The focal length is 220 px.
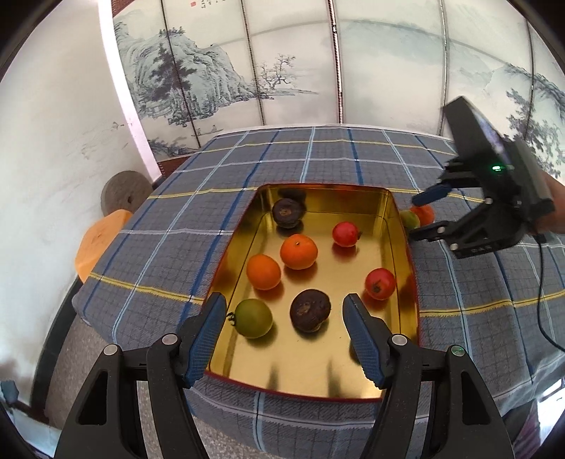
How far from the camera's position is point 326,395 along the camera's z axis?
0.484 ft

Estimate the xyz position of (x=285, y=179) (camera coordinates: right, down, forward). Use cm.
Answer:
(0.4, -10.6, 38.1)

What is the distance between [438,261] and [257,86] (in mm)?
1212

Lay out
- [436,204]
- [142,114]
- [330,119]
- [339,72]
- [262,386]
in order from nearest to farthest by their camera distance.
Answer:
[262,386] → [436,204] → [339,72] → [330,119] → [142,114]

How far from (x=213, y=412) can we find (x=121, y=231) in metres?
0.379

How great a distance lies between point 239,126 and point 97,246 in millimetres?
1027

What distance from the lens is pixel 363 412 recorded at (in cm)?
12.9

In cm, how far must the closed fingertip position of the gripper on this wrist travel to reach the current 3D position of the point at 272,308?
9.2

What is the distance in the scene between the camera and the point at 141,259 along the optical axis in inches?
11.41

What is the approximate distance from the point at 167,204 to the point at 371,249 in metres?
0.374

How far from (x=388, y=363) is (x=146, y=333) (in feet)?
0.828

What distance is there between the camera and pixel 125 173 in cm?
123.8

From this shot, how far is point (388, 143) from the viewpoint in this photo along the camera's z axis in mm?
465

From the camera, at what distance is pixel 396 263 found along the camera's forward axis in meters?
0.213

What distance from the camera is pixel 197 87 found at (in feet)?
3.336

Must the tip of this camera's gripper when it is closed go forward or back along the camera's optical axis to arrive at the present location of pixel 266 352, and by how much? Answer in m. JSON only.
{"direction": "forward", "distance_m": 0.052}

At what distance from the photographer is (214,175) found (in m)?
0.437

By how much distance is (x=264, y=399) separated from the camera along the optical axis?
15.0cm

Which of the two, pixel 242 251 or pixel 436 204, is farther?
pixel 436 204

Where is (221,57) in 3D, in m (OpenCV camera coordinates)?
(-0.347, -1.021, 0.864)

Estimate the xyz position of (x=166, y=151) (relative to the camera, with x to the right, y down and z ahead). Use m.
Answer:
(-0.904, -0.676, 1.420)

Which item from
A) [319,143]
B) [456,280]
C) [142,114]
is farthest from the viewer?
[142,114]

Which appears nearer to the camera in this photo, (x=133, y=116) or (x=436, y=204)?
(x=436, y=204)

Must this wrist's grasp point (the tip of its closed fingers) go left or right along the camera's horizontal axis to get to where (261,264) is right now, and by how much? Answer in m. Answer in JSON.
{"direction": "left", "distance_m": 0.021}

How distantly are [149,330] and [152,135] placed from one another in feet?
5.452

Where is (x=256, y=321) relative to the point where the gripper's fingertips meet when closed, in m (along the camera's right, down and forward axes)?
(-0.022, 0.036, 0.045)

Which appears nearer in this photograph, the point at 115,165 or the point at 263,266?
the point at 263,266
